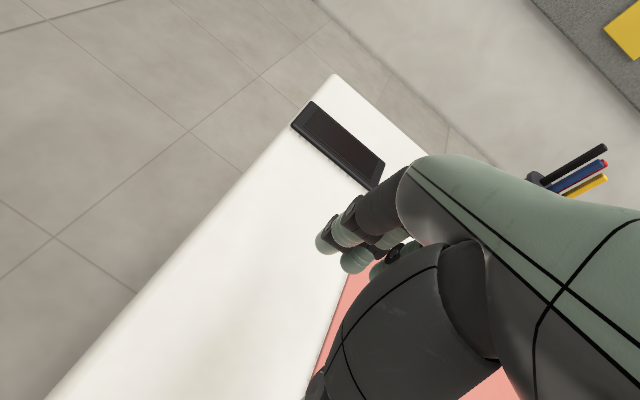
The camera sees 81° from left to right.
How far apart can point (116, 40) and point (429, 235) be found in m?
1.68

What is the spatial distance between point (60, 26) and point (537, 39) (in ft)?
8.48

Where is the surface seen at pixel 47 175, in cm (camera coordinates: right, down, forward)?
(-75.5, -6.8, 103.7)

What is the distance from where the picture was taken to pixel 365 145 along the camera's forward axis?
58.4 cm

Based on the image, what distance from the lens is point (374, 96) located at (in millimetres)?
2449

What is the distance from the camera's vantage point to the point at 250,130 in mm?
1601

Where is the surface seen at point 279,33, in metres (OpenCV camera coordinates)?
(-0.236, -0.972, 2.185)

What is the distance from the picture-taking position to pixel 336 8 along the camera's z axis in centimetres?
268.4

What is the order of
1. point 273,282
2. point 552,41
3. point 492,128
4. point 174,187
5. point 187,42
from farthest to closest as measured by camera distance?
point 492,128
point 552,41
point 187,42
point 174,187
point 273,282

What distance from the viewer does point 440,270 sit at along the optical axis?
9.1 cm

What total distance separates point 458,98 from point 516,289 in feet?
9.80

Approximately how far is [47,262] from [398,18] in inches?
98.38

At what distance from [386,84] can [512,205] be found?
2733 mm

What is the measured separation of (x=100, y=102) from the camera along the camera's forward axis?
1.26 meters

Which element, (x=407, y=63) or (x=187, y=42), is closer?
(x=187, y=42)

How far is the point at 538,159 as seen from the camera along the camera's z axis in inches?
112.55

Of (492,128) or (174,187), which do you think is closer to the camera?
(174,187)

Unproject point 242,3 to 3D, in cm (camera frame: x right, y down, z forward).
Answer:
(-44.1, -111.8, 212.9)

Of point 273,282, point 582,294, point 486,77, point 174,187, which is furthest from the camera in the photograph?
point 486,77

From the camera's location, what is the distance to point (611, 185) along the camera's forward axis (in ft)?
9.18

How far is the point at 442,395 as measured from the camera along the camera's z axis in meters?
0.09

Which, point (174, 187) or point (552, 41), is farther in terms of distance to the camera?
point (552, 41)

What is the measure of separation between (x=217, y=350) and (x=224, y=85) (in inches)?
60.72
